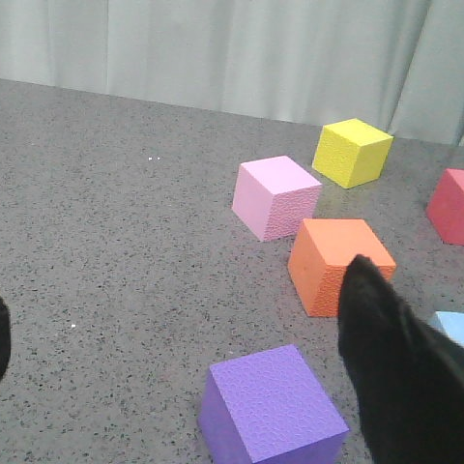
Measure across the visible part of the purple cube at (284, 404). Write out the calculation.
Actual size ≈ 8.0 cm
Opposite edges: (201, 404), (333, 404)
Apparent size = 333 - 201 = 132 px
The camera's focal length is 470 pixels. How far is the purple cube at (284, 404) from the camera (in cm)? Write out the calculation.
Distance = focal length * actual size / apparent size = 470 * 8.0 / 132 = 28.5 cm
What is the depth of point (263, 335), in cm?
38.4
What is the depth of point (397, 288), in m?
0.448
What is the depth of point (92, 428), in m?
0.308
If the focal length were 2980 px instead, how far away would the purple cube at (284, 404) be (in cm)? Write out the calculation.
Distance = focal length * actual size / apparent size = 2980 * 8.0 / 132 = 180.6 cm
